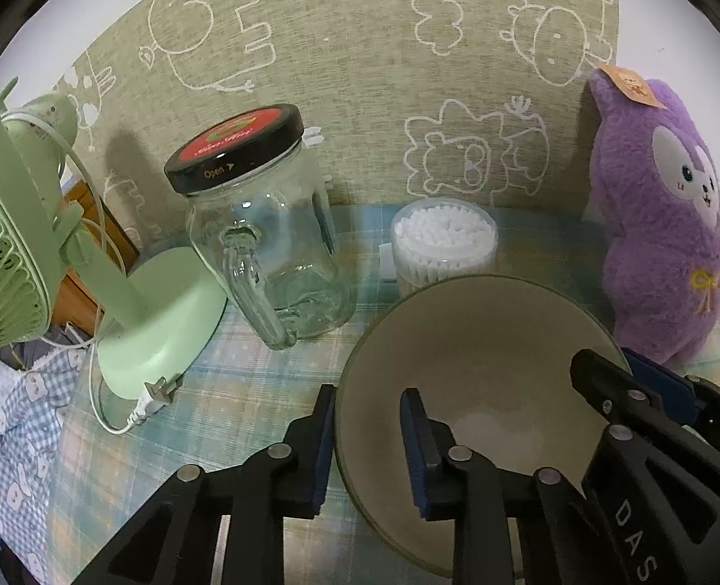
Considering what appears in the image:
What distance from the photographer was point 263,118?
0.398ft

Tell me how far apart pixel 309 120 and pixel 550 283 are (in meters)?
0.229

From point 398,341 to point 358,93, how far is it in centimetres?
18.4

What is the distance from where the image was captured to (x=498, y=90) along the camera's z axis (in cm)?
17.0

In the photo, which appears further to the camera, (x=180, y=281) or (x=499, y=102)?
(x=180, y=281)

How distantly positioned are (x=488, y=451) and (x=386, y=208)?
213 mm

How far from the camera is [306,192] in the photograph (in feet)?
0.440

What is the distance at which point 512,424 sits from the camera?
13.6cm

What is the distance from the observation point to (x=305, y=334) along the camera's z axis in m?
0.196

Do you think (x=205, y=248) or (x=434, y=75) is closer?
(x=205, y=248)

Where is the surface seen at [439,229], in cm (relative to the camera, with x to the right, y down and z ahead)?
(4.0, -3.3, 14.8)

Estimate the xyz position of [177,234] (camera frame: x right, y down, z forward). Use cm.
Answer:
(-22.4, -7.5, 31.9)

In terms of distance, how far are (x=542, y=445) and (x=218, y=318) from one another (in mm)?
247

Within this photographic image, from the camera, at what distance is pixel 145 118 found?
202 millimetres

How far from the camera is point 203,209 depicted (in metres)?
0.122

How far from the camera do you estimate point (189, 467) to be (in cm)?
6.3

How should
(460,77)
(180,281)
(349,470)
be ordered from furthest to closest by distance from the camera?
(180,281) → (460,77) → (349,470)

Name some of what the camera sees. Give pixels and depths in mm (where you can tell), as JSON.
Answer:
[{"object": "black lid", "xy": [235, 147], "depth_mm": 102}, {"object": "green desk fan", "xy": [44, 249]}, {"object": "checked tablecloth", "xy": [246, 367], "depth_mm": 200}]
